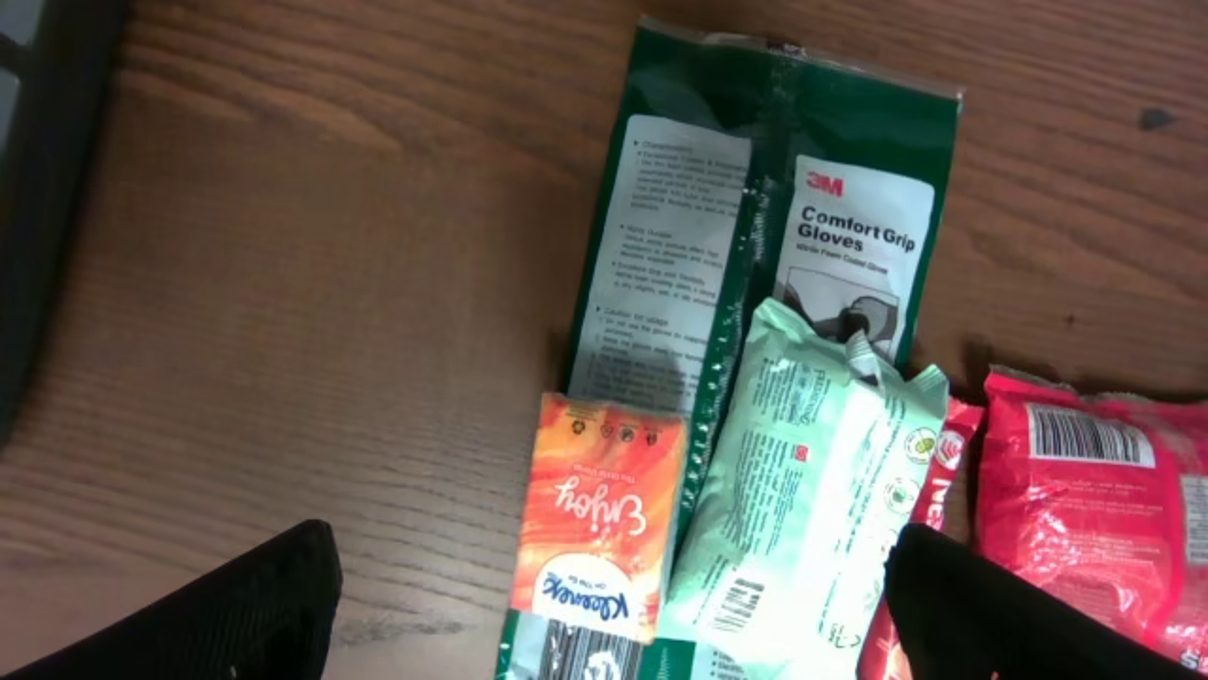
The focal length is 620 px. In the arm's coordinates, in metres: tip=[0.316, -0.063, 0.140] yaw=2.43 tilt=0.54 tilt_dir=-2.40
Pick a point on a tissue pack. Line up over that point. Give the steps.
Tissue pack: pixel (603, 510)
Going straight down, the gripper lands at: (582, 467)
Offset right in the picture ≈ 0.008 m
Offset up in the picture ≈ -0.013 m
Picture right, in the arm's axes = (cos(yaw), sin(yaw)) = (cos(2.43), sin(2.43)) = (-0.757, 0.653)
Picture up, in the arm's axes = (-sin(yaw), cos(yaw)) = (-0.653, -0.757)
Move = offset right · picture right + offset up · picture up = 0.008 · (-0.757, 0.653) + (-0.013) · (-0.653, -0.757) = (0.002, 0.015) m
Goal = tip + move = (0.316, -0.063) + (0.002, 0.015) = (0.318, -0.048) m
Length of the move = √(0.002² + 0.015²) = 0.015 m
Already lined up (within 0.02 m)? 0.015 < 0.02, so yes
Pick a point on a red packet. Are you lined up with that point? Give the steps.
Red packet: pixel (1093, 493)
Going straight down, the gripper lands at: (582, 467)
Offset right in the picture ≈ 0.182 m
Offset up in the picture ≈ -0.009 m
Picture right, in the arm's axes = (cos(yaw), sin(yaw)) = (cos(2.43), sin(2.43)) = (-0.757, 0.653)
Picture up, in the arm's axes = (-sin(yaw), cos(yaw)) = (-0.653, -0.757)
Move = offset right · picture right + offset up · picture up = 0.182 · (-0.757, 0.653) + (-0.009) · (-0.653, -0.757) = (-0.132, 0.126) m
Goal = tip + move = (0.316, -0.063) + (-0.132, 0.126) = (0.184, 0.063) m
Length of the move = √((-0.132)² + 0.126²) = 0.182 m
Lined up (within 0.02 m)? 0.182 ≥ 0.02, so no
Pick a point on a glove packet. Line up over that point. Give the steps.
Glove packet: pixel (774, 208)
Going straight down, the gripper lands at: (582, 467)
Offset right in the picture ≈ 0.076 m
Offset up in the picture ≈ 0.097 m
Picture right, in the arm's axes = (cos(yaw), sin(yaw)) = (cos(2.43), sin(2.43)) = (-0.757, 0.653)
Picture up, in the arm's axes = (-sin(yaw), cos(yaw)) = (-0.653, -0.757)
Move = offset right · picture right + offset up · picture up = 0.076 · (-0.757, 0.653) + 0.097 · (-0.653, -0.757) = (-0.121, -0.024) m
Goal = tip + move = (0.316, -0.063) + (-0.121, -0.024) = (0.195, -0.087) m
Length of the move = √((-0.121)² + (-0.024)²) = 0.123 m
Already lined up (within 0.02 m)? 0.123 ≥ 0.02, so no
